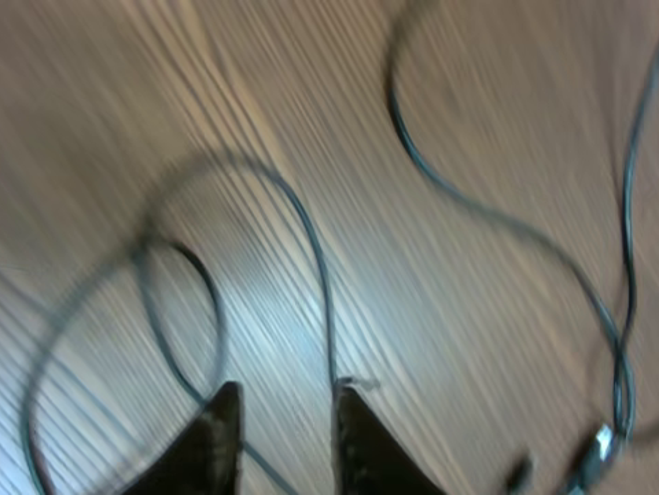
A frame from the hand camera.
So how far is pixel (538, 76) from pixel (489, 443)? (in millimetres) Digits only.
266
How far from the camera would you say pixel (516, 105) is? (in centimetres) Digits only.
32
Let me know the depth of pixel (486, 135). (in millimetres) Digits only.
318
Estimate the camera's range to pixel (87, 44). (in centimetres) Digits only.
24
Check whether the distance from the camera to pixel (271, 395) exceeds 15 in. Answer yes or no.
no
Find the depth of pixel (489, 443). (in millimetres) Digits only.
333
